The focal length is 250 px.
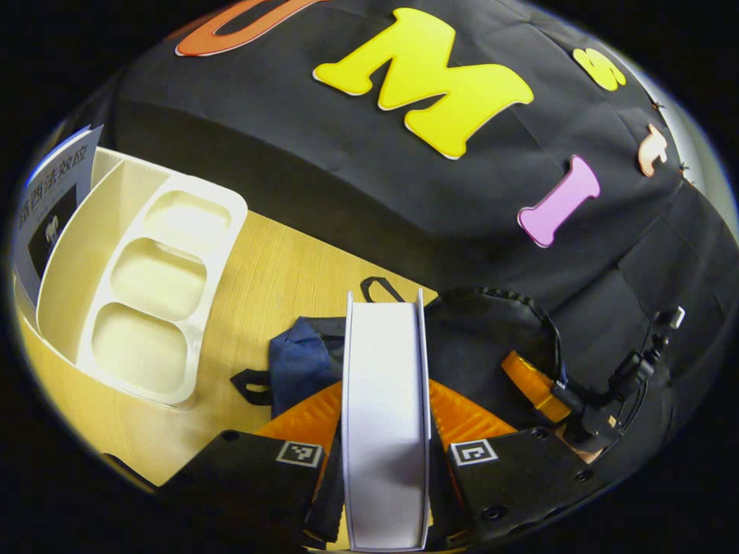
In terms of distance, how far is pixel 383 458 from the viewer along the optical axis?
0.244ft

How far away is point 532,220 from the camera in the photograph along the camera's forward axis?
0.49 m

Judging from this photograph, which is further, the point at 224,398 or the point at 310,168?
the point at 310,168

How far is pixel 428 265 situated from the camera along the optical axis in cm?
63.9

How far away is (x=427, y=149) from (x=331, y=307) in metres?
0.39

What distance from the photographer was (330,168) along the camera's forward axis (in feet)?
1.39

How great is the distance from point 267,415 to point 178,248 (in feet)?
0.86

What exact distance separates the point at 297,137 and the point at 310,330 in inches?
14.95

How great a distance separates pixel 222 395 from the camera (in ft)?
0.82

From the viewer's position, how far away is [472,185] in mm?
451

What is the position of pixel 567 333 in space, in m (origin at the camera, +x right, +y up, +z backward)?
(0.654, -0.212, -0.607)

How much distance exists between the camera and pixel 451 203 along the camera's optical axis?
0.49 m

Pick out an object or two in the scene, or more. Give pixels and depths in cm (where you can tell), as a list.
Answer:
- cream bookshelf (151,283)
- schoolbag (489,337)
- white book (384,361)
- wooden table (274,269): 44.8 cm

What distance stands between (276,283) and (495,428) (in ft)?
1.39

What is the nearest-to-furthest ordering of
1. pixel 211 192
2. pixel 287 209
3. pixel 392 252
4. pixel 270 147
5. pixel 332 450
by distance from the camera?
pixel 332 450
pixel 211 192
pixel 270 147
pixel 287 209
pixel 392 252

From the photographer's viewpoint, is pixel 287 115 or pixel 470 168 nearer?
pixel 287 115

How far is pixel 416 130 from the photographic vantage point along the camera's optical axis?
1.219 feet

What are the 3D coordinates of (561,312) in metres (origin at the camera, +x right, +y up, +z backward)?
(0.595, -0.124, -0.592)
